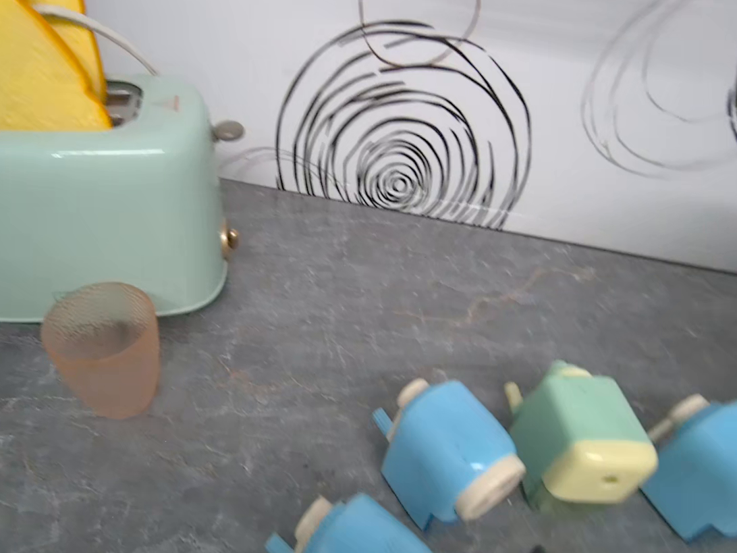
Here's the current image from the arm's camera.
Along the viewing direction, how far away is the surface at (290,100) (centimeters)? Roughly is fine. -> Approximately 56cm.
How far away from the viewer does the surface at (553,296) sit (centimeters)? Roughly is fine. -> 52cm from the camera.
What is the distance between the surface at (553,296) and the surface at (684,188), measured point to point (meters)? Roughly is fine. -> Around 0.22m.
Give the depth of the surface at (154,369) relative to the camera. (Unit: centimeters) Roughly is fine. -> About 32cm.
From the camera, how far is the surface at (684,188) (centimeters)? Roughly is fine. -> 59cm.
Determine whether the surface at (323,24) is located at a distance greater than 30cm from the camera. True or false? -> True.
